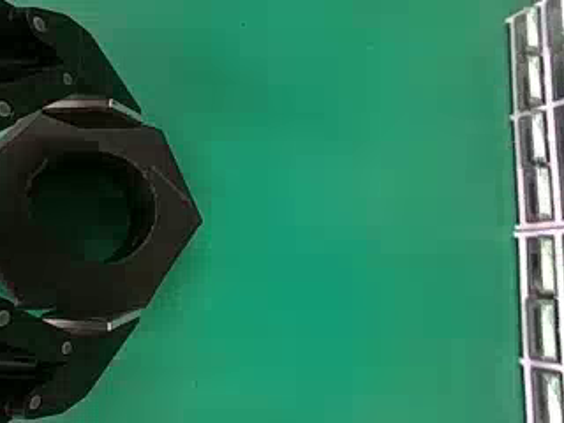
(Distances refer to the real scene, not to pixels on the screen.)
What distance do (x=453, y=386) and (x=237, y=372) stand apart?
0.836ft

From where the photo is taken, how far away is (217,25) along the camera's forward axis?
0.905ft

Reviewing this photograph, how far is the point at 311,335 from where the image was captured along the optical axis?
288 millimetres

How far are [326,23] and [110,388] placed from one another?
0.322 m

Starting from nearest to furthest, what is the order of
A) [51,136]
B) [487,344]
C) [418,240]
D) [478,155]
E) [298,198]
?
1. [51,136]
2. [298,198]
3. [418,240]
4. [487,344]
5. [478,155]

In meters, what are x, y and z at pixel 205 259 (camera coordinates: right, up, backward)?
(-0.049, -0.031, -0.249)

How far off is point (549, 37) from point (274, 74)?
1.444ft

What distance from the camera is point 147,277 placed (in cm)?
17.6

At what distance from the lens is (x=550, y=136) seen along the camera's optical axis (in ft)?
1.553

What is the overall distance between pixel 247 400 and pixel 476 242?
12.81 inches

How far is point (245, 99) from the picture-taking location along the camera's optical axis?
0.281 metres

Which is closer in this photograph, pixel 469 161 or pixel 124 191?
pixel 124 191

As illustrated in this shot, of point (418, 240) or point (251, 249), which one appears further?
point (418, 240)

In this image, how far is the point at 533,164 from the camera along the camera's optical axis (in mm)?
486

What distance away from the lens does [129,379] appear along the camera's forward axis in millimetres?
215

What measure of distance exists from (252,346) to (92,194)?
13.9 centimetres

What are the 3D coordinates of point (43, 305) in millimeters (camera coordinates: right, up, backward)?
(-93, -37, -154)

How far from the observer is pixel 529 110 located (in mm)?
502

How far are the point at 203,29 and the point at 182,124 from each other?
73mm

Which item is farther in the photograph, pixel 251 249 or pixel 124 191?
pixel 251 249

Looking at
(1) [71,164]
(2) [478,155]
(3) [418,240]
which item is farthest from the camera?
(2) [478,155]

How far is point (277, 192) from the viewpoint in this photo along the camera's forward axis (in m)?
0.287

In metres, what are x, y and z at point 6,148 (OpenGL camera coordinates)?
(-0.106, 0.024, -0.152)
